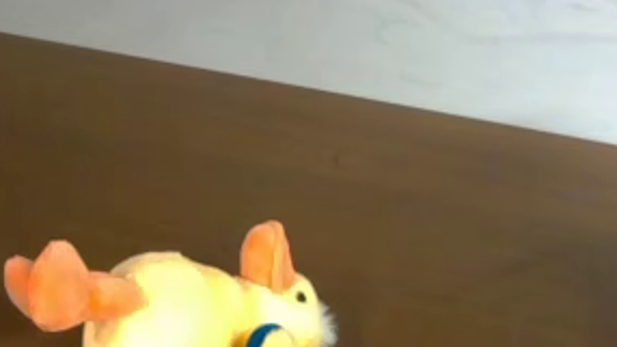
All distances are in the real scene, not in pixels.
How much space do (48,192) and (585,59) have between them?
42.9 centimetres

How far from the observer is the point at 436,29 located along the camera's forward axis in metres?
0.600

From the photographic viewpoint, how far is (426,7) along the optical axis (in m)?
0.595

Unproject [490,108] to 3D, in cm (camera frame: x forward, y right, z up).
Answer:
(62.0, 15.6, 5.5)

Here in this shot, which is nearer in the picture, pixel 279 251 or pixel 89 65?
pixel 279 251

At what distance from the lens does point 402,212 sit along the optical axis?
47.4 centimetres

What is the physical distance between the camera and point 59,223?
41.9 centimetres

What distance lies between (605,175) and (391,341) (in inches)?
11.20

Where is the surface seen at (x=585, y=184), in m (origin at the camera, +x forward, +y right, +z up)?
(0.538, 0.208, -0.009)

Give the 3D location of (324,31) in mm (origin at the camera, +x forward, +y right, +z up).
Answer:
(621, 13, 122)

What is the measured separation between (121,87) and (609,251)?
0.402m

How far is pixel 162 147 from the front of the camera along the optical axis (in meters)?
0.517

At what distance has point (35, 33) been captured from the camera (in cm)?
68.1

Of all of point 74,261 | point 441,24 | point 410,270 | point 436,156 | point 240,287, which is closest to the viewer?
point 74,261

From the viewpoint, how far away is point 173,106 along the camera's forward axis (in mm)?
578

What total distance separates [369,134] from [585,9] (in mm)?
194

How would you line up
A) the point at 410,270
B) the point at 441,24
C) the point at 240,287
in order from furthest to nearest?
1. the point at 441,24
2. the point at 410,270
3. the point at 240,287

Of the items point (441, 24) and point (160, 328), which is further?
point (441, 24)

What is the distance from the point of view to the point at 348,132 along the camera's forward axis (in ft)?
1.878

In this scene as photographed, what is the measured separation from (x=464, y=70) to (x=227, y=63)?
0.695 ft

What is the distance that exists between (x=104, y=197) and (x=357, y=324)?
0.619 feet

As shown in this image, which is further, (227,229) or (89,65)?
(89,65)

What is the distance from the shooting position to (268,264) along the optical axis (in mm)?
309
